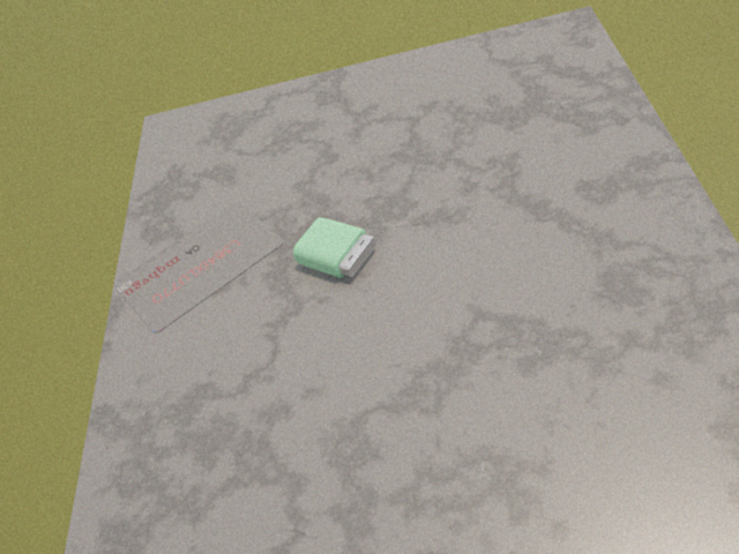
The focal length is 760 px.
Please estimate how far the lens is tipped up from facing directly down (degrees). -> 44
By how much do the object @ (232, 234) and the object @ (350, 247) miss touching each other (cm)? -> 2
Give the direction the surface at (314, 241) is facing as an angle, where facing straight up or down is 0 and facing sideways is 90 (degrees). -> 0
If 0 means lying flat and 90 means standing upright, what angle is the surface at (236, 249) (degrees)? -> 0
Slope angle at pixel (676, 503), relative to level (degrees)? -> 0
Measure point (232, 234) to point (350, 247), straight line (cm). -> 8
